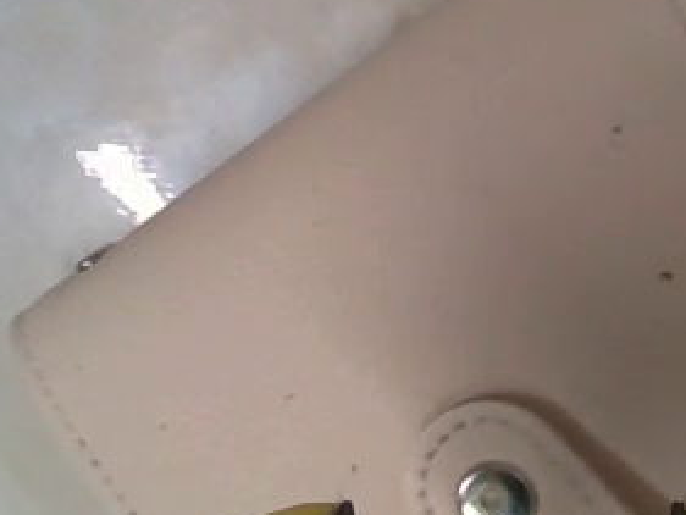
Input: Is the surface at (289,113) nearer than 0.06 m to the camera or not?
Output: no
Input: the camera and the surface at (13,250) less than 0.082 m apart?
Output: no
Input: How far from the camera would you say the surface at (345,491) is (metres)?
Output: 0.133 m
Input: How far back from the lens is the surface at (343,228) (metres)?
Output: 0.120 m
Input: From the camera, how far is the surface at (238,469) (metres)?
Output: 0.140 m
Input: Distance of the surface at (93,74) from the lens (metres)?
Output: 0.147 m
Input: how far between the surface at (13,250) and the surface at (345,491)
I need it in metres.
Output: 0.065 m
